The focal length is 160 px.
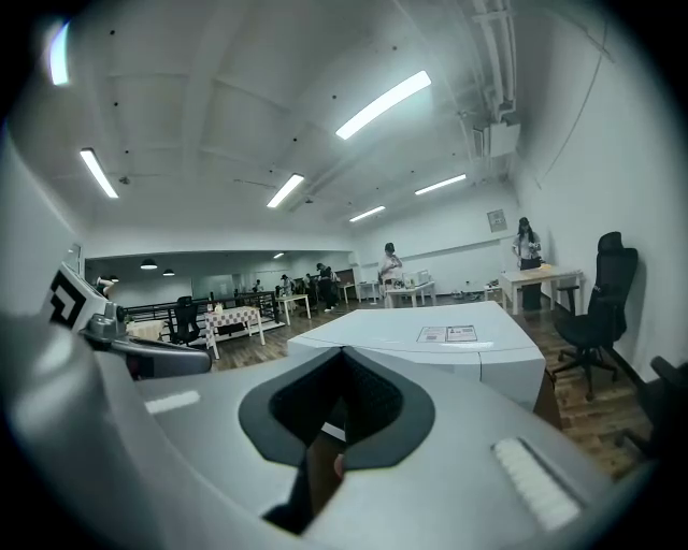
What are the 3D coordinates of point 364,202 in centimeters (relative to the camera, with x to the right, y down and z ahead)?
(63.9, -208.8, 491.4)

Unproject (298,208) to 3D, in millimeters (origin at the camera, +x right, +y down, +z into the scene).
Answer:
(-1423, -1826, 4725)

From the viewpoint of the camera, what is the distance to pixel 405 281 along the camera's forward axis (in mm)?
2837

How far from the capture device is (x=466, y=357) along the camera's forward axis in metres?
0.16

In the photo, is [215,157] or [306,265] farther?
[306,265]

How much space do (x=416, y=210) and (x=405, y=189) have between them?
883 mm

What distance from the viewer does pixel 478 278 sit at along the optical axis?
3.81 metres

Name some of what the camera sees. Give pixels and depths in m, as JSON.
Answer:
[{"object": "microwave", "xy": [429, 344], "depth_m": 0.221}]

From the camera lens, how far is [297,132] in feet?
7.48

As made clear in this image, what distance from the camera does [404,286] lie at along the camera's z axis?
2875 mm

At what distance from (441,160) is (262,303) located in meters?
6.43

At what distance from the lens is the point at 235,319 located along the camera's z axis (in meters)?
2.50

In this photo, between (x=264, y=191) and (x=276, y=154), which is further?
(x=264, y=191)

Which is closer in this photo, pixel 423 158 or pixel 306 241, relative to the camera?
pixel 423 158

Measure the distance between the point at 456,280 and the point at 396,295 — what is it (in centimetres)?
259.0

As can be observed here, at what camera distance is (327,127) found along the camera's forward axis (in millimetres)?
2249

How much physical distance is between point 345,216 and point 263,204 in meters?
2.75

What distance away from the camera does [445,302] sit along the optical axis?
384.8cm
